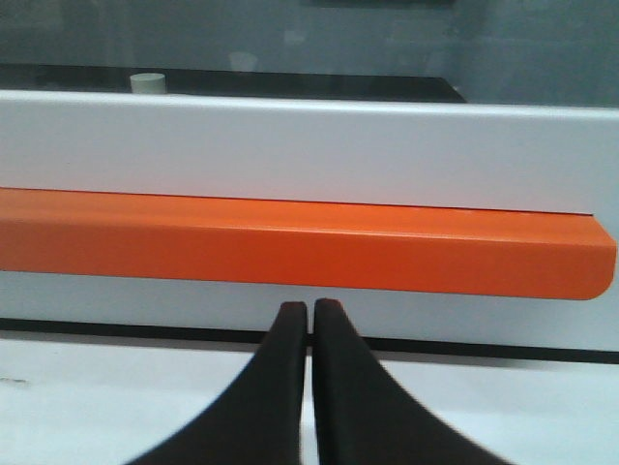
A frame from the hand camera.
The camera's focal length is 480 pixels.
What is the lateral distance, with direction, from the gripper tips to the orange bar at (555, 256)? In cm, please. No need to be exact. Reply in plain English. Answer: Should be 9 cm to the right.
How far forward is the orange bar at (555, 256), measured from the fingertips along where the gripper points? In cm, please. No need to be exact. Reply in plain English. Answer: That'd be 6 cm.
